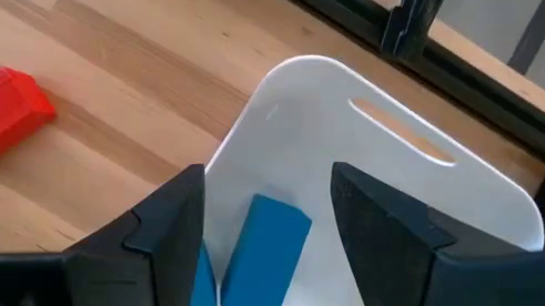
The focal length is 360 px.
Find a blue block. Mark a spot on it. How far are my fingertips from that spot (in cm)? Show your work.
Where the fingertips would meet: at (273, 177), depth ≈ 10.9 cm
Blue block: at (276, 225), depth ≈ 19.7 cm
Forward = object depth - fingertip depth = 19.7 - 10.9 = 8.8 cm
Right of the fingertips ≈ 1.1 cm
Down from the fingertips ≈ 4.1 cm
Distance = √(forward² + right² + down²) = √(8.8² + 1.1² + 4.1²) = 9.8 cm
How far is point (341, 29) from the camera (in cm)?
23.4
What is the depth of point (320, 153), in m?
0.228
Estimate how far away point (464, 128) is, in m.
0.240
